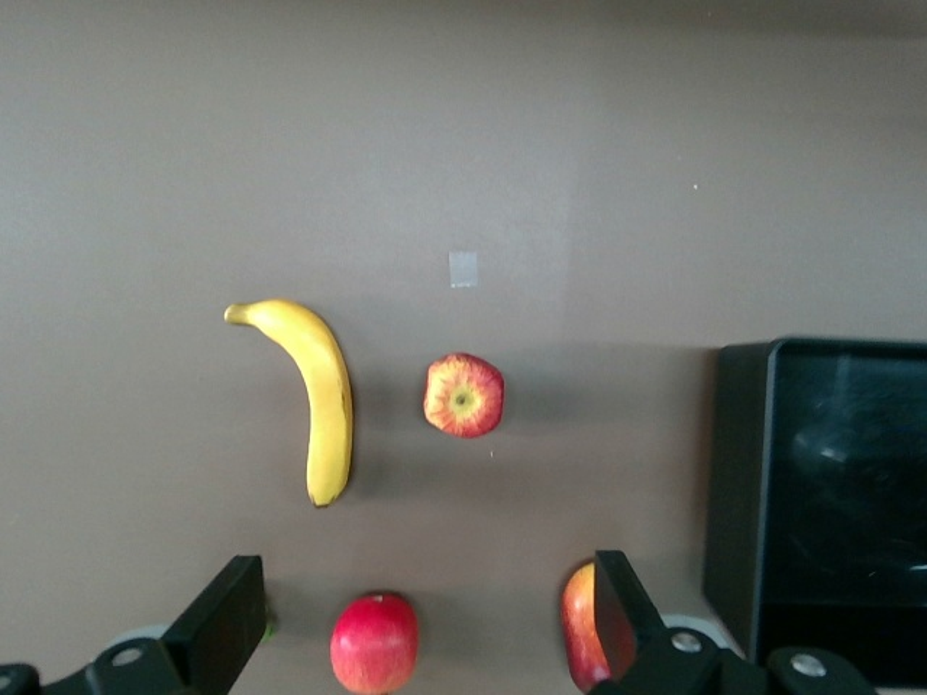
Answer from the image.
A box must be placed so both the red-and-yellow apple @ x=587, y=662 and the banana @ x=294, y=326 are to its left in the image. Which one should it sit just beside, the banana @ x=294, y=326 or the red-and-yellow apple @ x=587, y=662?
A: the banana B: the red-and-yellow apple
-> B
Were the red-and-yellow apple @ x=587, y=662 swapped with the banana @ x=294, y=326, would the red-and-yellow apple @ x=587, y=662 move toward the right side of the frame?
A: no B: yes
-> A
